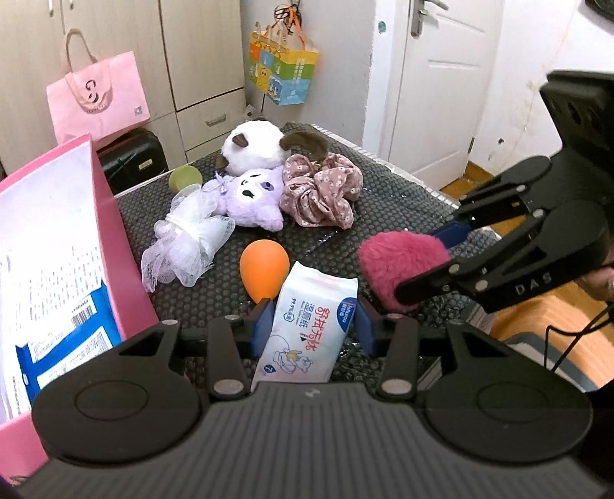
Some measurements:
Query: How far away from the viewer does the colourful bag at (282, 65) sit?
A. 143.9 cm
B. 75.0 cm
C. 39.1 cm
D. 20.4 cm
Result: B.
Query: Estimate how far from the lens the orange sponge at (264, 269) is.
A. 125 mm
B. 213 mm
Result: B.
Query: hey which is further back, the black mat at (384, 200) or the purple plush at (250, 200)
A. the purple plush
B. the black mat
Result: B.
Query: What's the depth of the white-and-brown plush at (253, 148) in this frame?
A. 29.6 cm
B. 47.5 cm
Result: A.
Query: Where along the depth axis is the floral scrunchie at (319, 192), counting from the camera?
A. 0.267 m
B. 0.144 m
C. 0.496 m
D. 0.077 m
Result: A.
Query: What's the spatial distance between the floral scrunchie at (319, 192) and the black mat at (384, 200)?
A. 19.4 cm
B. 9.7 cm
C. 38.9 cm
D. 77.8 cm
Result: B.
